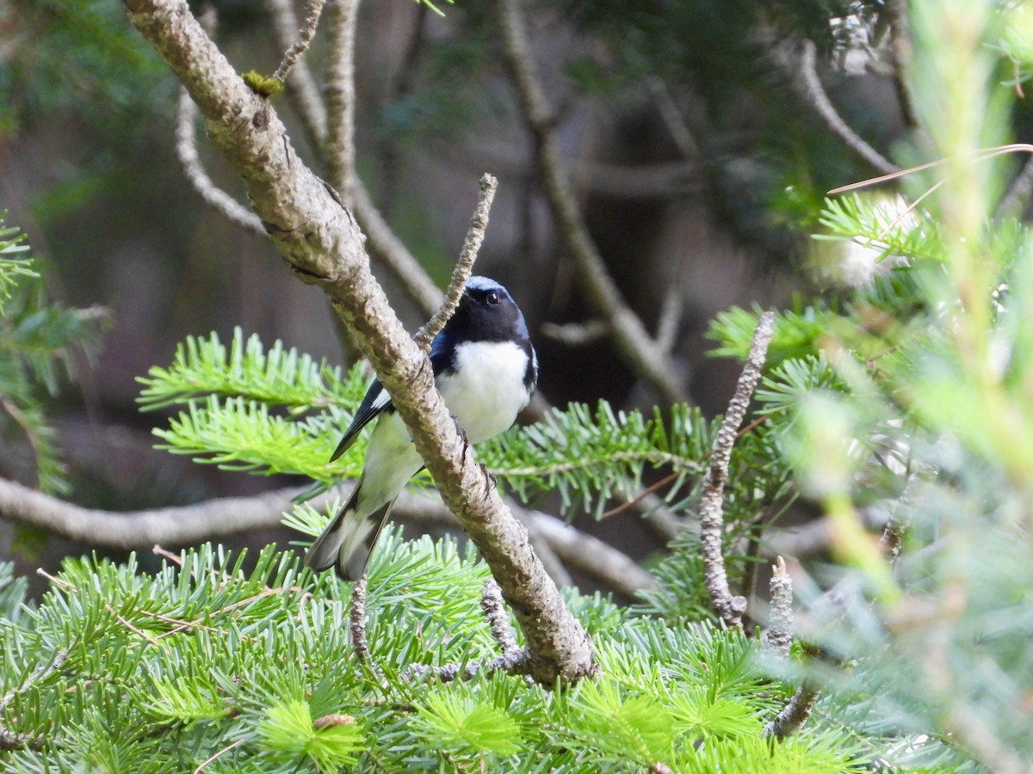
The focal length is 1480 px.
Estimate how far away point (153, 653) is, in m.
0.339
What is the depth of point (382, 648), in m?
0.335
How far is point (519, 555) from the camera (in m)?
0.348
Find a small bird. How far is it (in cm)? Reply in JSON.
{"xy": [468, 390], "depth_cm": 53.6}
